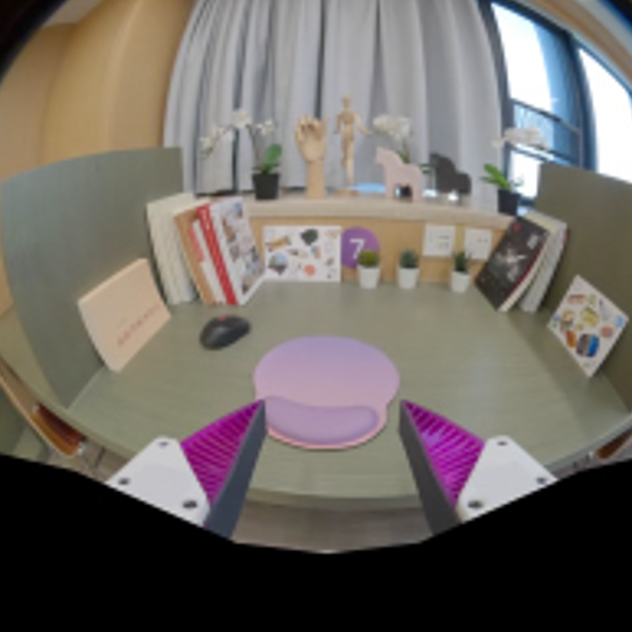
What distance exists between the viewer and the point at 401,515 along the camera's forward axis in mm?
859

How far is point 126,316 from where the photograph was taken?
48.7 centimetres

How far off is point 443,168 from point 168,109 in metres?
1.070

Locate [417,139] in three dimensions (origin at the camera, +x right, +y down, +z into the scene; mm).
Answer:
(365, -635, 845)

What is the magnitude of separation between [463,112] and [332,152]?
547mm

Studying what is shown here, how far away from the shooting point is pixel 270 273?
0.794m

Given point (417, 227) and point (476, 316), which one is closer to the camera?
point (476, 316)

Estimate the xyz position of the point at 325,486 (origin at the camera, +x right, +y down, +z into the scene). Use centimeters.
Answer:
(0.9, 19.6, 28.6)

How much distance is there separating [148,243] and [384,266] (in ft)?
2.041

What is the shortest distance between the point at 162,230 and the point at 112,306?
0.233 metres

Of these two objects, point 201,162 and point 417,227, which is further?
point 201,162

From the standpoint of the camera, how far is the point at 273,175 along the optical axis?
2.389ft

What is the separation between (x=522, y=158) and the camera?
3.057ft

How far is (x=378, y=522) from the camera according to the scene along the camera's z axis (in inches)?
33.33

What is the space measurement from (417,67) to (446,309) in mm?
901

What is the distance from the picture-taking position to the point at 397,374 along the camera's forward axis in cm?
44.8

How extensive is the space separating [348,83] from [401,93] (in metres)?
0.205

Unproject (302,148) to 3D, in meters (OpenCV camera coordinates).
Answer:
(-0.040, -0.453, 0.688)

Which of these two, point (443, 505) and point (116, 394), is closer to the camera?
point (443, 505)

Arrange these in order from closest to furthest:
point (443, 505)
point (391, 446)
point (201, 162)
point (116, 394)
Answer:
point (443, 505)
point (391, 446)
point (116, 394)
point (201, 162)

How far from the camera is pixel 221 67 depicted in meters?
0.740

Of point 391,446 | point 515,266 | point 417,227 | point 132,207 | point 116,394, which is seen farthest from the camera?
point 417,227

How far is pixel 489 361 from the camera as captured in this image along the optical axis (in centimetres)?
45.2
